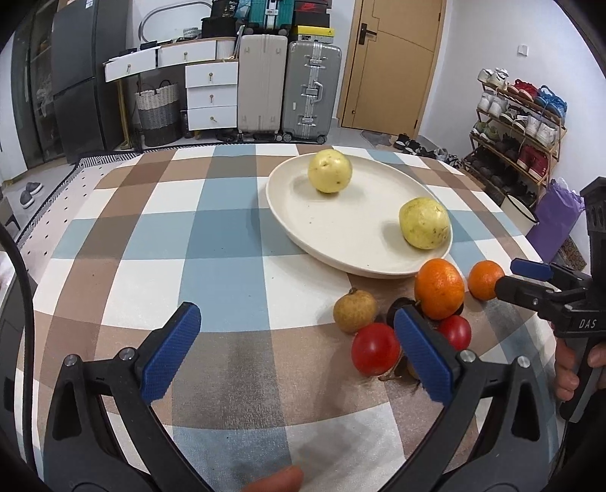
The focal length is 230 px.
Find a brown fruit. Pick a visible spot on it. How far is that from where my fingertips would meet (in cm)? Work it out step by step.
Where the fingertips would meet: at (296, 298), depth ≈ 13.1 cm
Brown fruit: at (353, 311), depth ≈ 14.6 cm
Forward = object depth − fingertip depth = 14.6 − 13.1 = 1.5 cm
Right of the fingertips ≈ 3.8 cm
Down from the fingertips ≈ 1.4 cm
Straight-line distance = √(forward² + right² + down²) = √(1.5² + 3.8² + 1.4²) = 4.3 cm
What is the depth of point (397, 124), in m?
2.503
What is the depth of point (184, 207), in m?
0.246
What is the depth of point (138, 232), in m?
0.208
